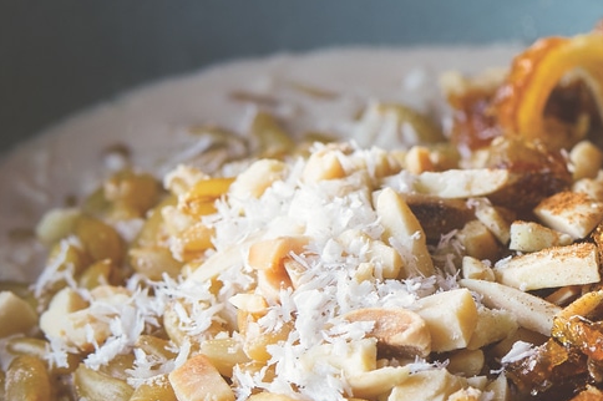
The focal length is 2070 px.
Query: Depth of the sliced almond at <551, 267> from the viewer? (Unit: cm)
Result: 22.6 centimeters
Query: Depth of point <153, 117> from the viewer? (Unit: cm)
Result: 28.8 centimeters
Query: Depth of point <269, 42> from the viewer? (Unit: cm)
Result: 29.7 centimeters
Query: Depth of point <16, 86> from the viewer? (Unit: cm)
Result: 28.1 centimeters
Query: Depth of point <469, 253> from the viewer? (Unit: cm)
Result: 23.5 centimeters
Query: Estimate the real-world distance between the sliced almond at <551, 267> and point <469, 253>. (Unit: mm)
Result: 13 millimeters
